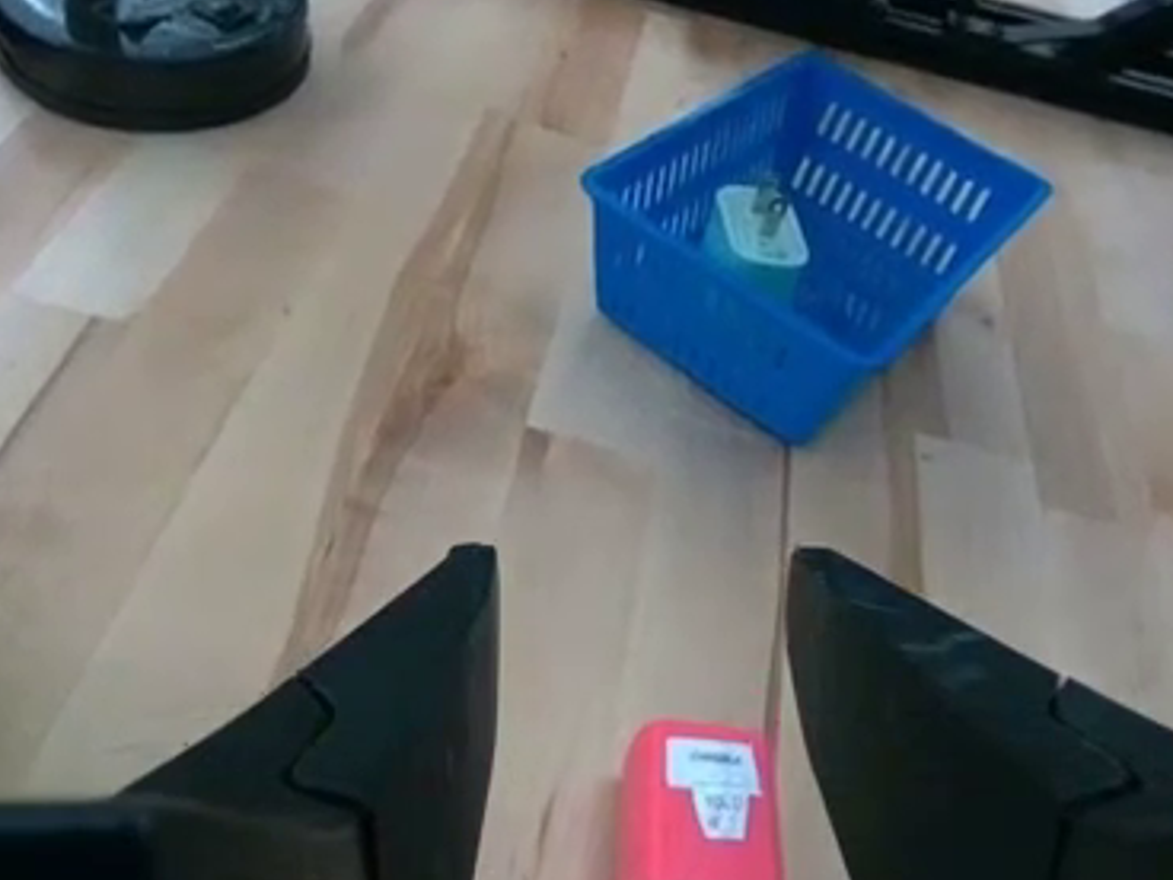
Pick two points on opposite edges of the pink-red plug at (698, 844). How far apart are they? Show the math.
Actual span ≈ 3.4 cm
Endpoints: (620, 840), (779, 850)
Span in the image = √((779 - 620)² + (850 - 840)²) = 159 px
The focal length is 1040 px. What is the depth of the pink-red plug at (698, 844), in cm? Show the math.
Depth = focal length · actual span / span in the image = 1040 · 3.4 / 159 = 22.2 cm
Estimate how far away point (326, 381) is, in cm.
32.9
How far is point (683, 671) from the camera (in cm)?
28.0
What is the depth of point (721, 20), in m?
0.55
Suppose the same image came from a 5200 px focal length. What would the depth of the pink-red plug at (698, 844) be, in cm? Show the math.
Depth = focal length · actual span / span in the image = 5200 · 3.4 / 159 = 111.2 cm
